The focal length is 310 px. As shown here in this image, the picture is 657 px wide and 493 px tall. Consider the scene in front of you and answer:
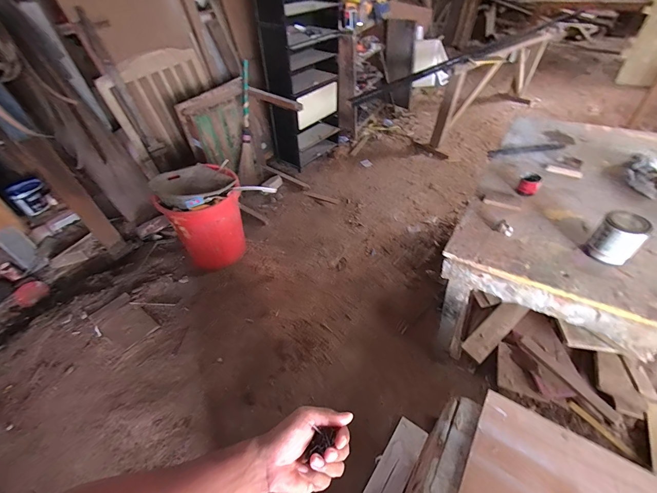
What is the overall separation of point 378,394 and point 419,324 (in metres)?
0.42

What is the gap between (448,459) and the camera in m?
0.70

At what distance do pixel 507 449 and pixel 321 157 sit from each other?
2492 millimetres

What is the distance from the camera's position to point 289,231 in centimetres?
224.0

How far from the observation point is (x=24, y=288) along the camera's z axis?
1888 mm

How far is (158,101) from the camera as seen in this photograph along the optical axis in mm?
2307

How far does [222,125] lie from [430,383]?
2.18m

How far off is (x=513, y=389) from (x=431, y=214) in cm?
126.3

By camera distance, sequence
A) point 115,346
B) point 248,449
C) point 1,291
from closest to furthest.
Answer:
point 248,449 → point 115,346 → point 1,291

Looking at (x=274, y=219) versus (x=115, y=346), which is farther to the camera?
(x=274, y=219)

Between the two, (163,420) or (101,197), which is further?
(101,197)

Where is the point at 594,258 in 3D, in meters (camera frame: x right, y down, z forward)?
(0.801, 0.037, 0.931)

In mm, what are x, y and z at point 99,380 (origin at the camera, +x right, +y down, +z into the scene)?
(-1128, 661, 1524)

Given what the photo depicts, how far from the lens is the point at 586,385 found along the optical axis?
1259 mm

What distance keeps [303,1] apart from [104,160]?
1.68m

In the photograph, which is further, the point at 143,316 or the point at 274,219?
the point at 274,219

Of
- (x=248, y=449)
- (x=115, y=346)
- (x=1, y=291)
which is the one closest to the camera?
(x=248, y=449)

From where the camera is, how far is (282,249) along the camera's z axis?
2.15 m

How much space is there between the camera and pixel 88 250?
6.708 feet

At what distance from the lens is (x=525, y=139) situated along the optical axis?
148.7 centimetres

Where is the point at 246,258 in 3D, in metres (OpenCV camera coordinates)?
(-0.556, 0.082, 2.090)

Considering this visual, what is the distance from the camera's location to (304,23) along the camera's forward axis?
216.6 cm

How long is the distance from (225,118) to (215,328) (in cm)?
152.0
